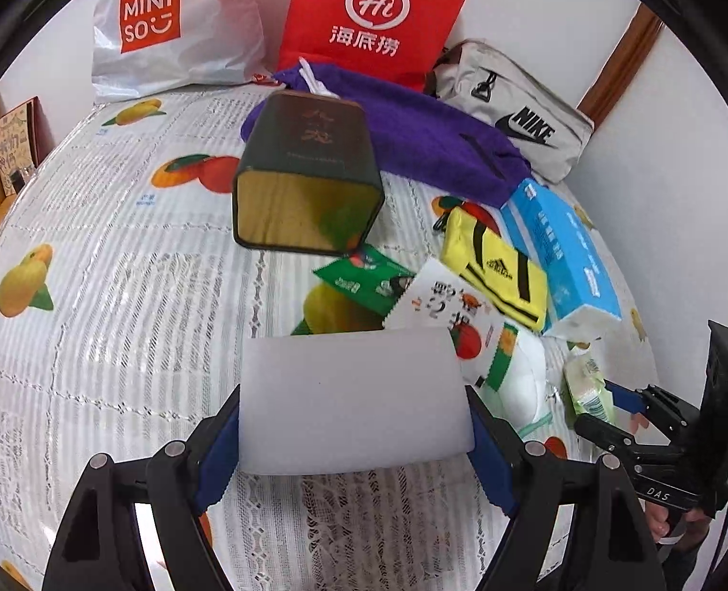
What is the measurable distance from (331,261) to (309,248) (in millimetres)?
17

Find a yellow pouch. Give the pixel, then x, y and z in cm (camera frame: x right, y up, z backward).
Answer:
[493,265], at (10.2, 2.4, -21.4)

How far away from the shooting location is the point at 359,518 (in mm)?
112

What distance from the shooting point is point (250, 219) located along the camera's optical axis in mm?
155

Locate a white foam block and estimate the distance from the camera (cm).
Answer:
(354, 400), 9.5 cm

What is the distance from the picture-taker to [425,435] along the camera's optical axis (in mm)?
90

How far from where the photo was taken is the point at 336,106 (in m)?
0.186

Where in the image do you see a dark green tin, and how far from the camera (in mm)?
(307,180), 136 mm

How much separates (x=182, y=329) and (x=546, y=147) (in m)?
0.594

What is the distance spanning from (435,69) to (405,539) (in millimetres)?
591

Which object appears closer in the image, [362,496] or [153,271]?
[362,496]

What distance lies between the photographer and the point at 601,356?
24.1 cm

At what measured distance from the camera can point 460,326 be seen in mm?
155

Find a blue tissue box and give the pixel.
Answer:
(559, 256)

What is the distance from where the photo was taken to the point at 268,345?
10.4cm

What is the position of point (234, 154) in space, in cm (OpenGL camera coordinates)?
(-11.2, 12.5, -21.7)

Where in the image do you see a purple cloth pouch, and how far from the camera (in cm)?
(407,122), 35.1 cm

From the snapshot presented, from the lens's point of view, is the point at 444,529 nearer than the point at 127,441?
No

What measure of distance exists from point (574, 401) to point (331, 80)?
45.8 centimetres

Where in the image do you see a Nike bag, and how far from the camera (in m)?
[512, 107], 0.374 m

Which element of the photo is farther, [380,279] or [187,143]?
[187,143]

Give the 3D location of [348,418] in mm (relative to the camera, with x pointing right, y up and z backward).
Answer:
(-5, -41, -91)

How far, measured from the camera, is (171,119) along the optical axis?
224 mm
